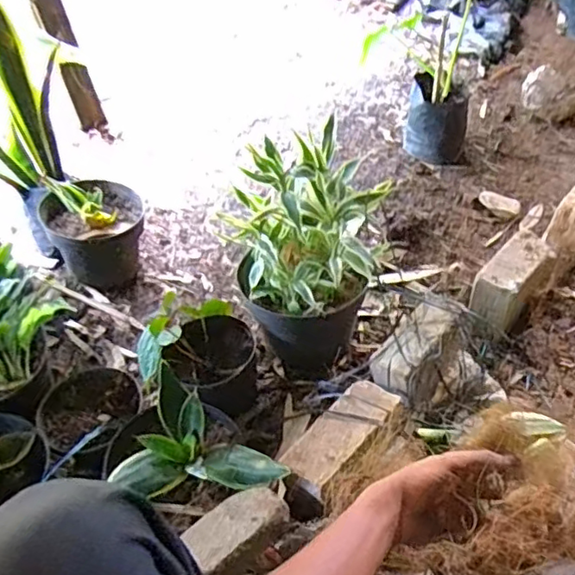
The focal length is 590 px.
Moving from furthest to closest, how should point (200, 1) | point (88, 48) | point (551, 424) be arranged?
point (200, 1) > point (88, 48) > point (551, 424)

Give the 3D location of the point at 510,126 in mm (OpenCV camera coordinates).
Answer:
(620, -443, 1601)

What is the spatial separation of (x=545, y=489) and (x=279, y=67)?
160.3 centimetres

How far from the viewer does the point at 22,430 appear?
88.1 centimetres

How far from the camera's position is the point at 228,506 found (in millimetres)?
745

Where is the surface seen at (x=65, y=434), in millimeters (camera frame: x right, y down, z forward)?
(-318, 219, 905)

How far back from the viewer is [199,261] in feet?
4.29

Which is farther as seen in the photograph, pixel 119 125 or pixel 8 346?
pixel 119 125

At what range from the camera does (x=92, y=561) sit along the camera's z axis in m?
0.32

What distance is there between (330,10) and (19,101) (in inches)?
51.13

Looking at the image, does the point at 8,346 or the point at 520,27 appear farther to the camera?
the point at 520,27

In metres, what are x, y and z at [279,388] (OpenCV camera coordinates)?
(-0.011, 0.180, 1.036)

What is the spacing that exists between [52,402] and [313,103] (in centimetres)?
110.9

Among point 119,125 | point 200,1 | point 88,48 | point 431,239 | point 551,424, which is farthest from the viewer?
point 200,1

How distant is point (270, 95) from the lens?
1729 millimetres

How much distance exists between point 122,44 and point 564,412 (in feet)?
5.67

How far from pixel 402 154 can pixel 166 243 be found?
628 mm

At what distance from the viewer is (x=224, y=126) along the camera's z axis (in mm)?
1677

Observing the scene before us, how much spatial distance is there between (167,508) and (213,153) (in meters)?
1.01

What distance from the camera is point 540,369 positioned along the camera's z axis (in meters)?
0.98

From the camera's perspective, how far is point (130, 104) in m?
1.79

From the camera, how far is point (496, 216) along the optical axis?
4.328ft

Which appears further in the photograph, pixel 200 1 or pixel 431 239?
pixel 200 1
